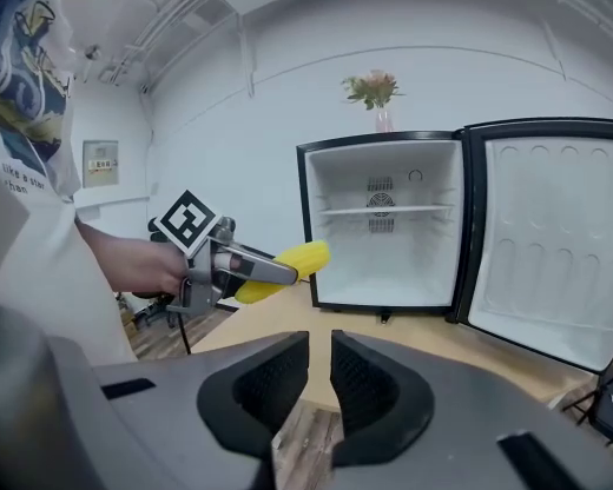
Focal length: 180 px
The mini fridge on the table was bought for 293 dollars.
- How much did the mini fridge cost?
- 293 dollars
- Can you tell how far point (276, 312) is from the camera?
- 569 millimeters.
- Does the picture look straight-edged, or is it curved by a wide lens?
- Curved by a wide lens
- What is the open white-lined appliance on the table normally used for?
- Keeping food and drinks cold
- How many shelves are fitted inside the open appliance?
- There is one shelf inside it.
